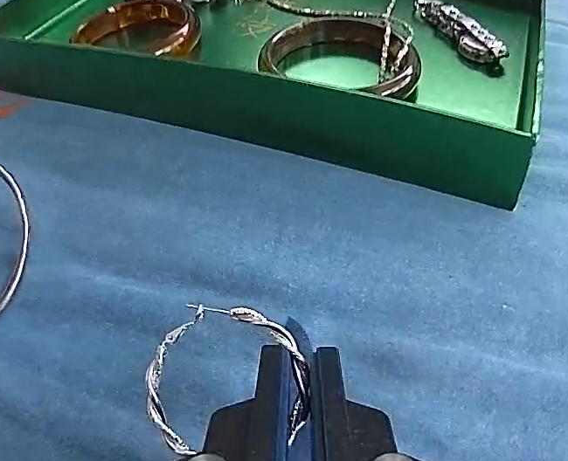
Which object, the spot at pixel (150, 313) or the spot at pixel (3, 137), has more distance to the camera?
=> The spot at pixel (3, 137)
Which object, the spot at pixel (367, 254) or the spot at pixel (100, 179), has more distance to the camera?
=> The spot at pixel (100, 179)
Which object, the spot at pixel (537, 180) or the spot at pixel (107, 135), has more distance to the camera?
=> The spot at pixel (107, 135)
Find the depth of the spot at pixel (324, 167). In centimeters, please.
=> Approx. 20.5 cm
